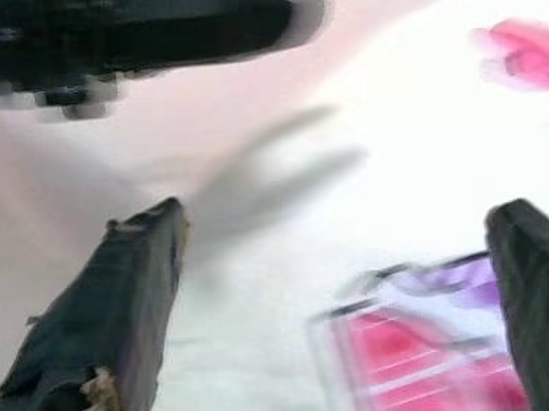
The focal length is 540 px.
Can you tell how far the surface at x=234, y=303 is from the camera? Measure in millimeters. The surface at x=234, y=303 appears at a camera distance of 244 mm.
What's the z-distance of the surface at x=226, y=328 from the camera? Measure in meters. Along the camera's viewing axis, the surface at x=226, y=328 is 0.242 m out.
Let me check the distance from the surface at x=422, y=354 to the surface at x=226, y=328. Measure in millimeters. The surface at x=226, y=328 lies at a distance from the surface at x=422, y=354 of about 86 mm.
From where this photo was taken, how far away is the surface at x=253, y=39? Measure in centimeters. From the viewpoint of this photo, the surface at x=253, y=39 is 17.3 cm away.
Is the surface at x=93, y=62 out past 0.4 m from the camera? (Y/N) N.
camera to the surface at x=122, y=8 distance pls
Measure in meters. From the lens, the surface at x=122, y=8 is about 0.151 m away.
